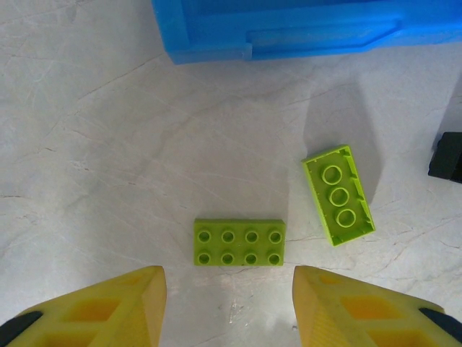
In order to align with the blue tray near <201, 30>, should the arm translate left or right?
I'd say left.
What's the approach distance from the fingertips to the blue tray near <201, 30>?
8.0 cm.
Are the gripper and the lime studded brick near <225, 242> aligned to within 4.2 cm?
No
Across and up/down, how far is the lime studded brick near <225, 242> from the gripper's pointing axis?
Move 0.1 cm to the left and 5.3 cm down.
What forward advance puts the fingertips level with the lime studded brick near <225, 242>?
It's 8.4 cm.
